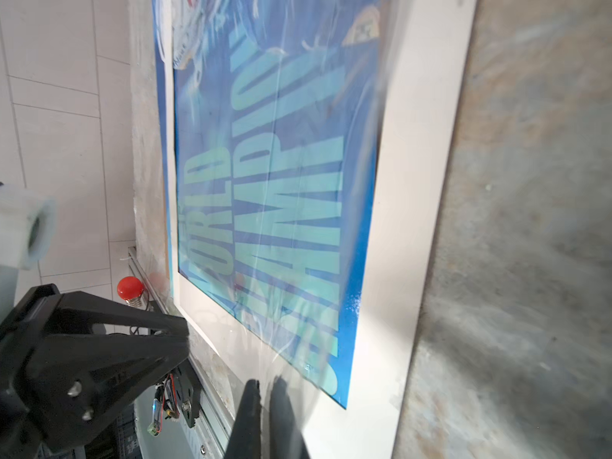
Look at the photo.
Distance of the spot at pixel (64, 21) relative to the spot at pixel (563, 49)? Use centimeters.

66

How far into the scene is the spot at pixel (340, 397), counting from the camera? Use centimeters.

14

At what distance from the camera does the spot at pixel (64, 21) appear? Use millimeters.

416

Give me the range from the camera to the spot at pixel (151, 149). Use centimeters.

37

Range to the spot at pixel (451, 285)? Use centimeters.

10

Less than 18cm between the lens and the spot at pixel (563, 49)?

Yes.

